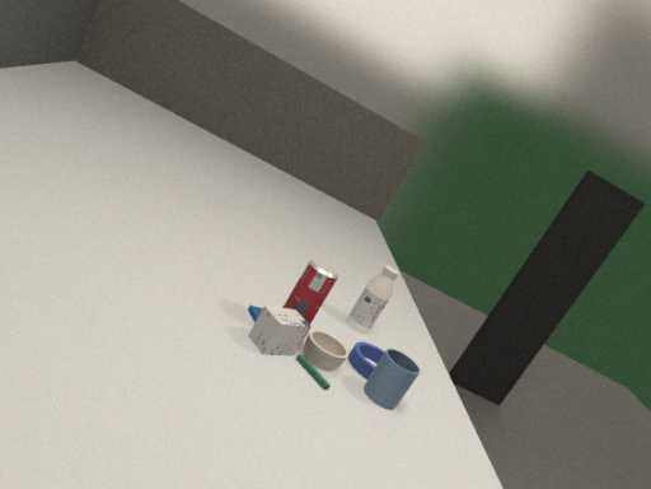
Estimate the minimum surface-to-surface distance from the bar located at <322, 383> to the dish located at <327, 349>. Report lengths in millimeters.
15

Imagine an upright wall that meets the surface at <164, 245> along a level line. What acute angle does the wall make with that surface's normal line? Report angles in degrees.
0

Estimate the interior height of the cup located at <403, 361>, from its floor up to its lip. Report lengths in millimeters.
66

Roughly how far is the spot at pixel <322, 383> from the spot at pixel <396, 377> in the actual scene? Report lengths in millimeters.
117

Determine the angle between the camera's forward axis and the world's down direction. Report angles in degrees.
75

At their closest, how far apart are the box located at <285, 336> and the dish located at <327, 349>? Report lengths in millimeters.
18

